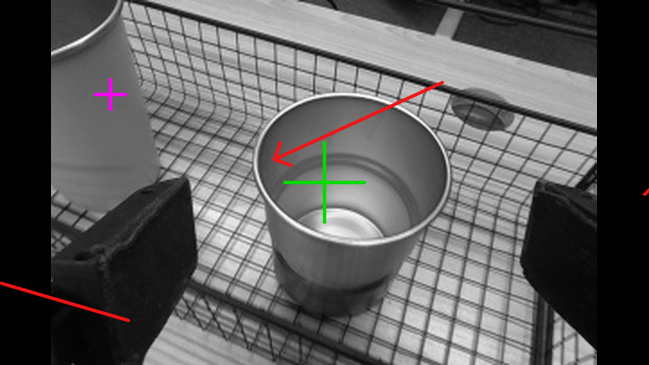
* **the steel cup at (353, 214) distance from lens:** 8.9 inches
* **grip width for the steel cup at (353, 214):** 2.9 inches
